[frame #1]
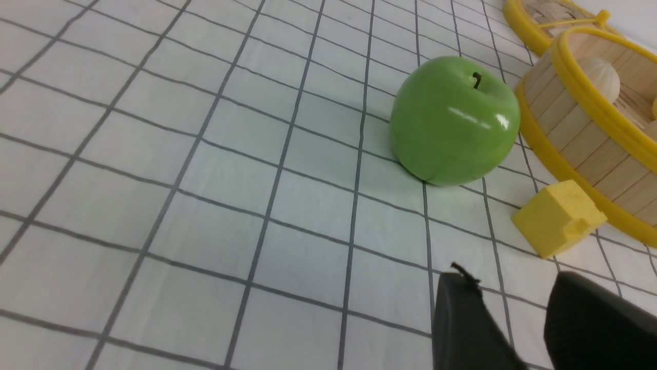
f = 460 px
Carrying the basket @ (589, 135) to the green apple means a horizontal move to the left in the frame.
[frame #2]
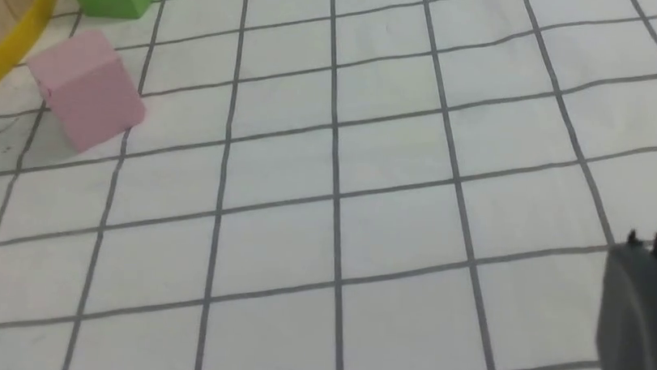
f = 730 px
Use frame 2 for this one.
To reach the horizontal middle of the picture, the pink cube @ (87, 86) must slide right.
